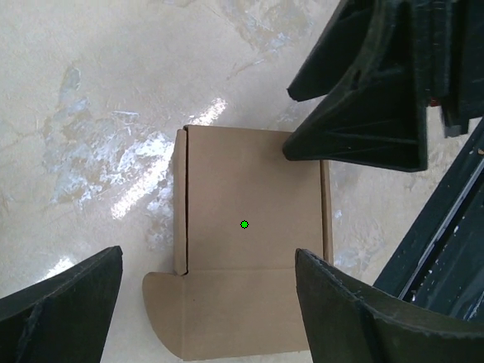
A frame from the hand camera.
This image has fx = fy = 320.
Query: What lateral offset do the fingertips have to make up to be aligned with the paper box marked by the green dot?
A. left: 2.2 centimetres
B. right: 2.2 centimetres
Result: B
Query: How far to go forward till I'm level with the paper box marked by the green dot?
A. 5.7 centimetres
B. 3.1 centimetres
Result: A
